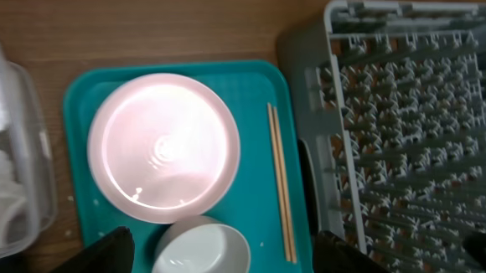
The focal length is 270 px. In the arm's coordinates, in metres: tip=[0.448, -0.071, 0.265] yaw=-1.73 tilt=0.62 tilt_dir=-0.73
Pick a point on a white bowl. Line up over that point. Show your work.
White bowl: at (165, 143)
Where the gripper would land: (146, 181)
Offset right in the image ≈ 0.024 m
Offset up in the image ≈ 0.048 m
Image right, in the arm's axes = (cos(yaw), sin(yaw)) = (cos(-1.73), sin(-1.73)) = (-0.159, -0.987)
Image up, in the arm's axes = (-sin(yaw), cos(yaw)) = (0.987, -0.159)
Move = offset right * image right + offset up * image up = 0.024 * (-0.159, -0.987) + 0.048 * (0.987, -0.159) = (0.044, -0.031) m
Target = tip + move = (0.448, -0.071) + (0.044, -0.031) = (0.492, -0.102) m
Distance to move = sqrt(0.044^2 + (-0.031)^2) = 0.054 m
Lined up before the move (within 0.02 m)? 0.054 >= 0.02, so no
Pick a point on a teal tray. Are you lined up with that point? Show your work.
Teal tray: at (246, 82)
Where the gripper would land: (146, 181)
Offset right in the image ≈ 0.141 m
Offset up in the image ≈ 0.144 m
Image right, in the arm's axes = (cos(yaw), sin(yaw)) = (cos(-1.73), sin(-1.73)) = (-0.159, -0.987)
Image up, in the arm's axes = (-sin(yaw), cos(yaw)) = (0.987, -0.159)
Move = offset right * image right + offset up * image up = 0.141 * (-0.159, -0.987) + 0.144 * (0.987, -0.159) = (0.120, -0.162) m
Target = tip + move = (0.448, -0.071) + (0.120, -0.162) = (0.568, -0.233) m
Distance to move = sqrt(0.120^2 + (-0.162)^2) = 0.202 m
Lined up (within 0.02 m)? 0.202 >= 0.02, so no
